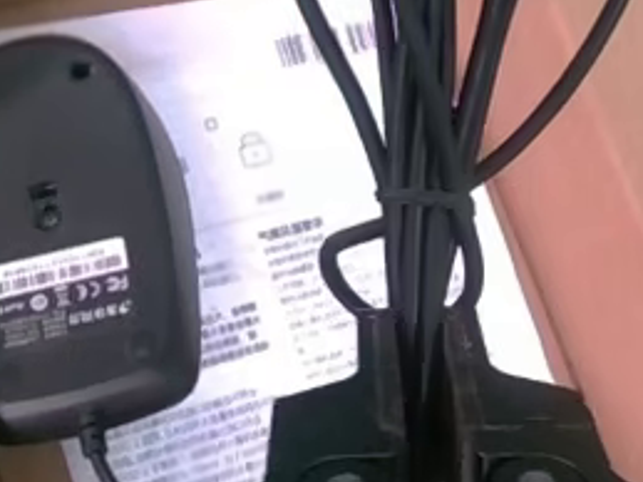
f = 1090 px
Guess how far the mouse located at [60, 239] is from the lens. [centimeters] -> 26.5 centimeters
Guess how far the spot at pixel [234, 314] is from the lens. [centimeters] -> 30.6 centimeters
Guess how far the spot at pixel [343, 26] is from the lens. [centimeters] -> 34.1 centimeters
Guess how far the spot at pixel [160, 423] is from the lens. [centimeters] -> 29.1 centimeters
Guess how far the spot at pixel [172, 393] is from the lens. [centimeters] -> 26.4 centimeters
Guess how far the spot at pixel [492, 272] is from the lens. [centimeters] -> 33.7 centimeters
